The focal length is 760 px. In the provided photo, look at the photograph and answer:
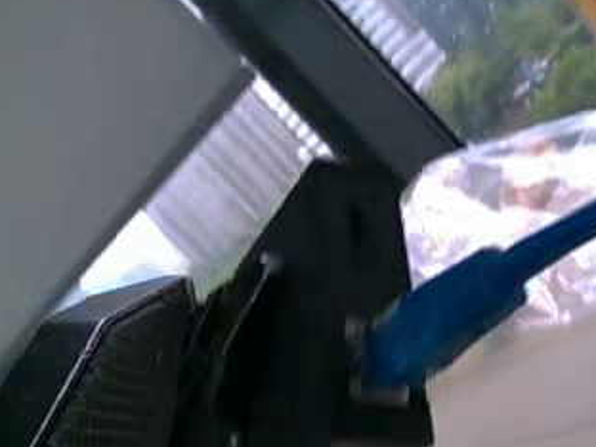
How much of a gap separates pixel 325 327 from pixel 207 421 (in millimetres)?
41

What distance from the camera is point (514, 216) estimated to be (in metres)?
0.495

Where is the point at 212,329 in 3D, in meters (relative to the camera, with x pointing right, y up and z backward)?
(-0.017, -0.021, -0.153)

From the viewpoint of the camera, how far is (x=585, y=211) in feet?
0.318

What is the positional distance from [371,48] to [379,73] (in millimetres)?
69

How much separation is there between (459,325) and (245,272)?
58 mm

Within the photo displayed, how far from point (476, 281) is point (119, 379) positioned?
0.155 feet

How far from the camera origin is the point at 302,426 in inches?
4.86

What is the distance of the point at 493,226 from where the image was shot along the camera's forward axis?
0.507 meters

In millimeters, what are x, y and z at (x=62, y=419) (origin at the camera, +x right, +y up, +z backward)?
(-20, -17, -67)

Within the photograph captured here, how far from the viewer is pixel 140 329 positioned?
8.4 cm

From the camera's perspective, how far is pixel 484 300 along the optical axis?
98mm

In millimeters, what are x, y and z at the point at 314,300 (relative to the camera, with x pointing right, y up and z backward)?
(3, -14, -130)

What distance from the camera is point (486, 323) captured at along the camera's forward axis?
0.100m

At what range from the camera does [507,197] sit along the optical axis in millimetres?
519

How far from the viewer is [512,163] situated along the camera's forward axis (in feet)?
1.793
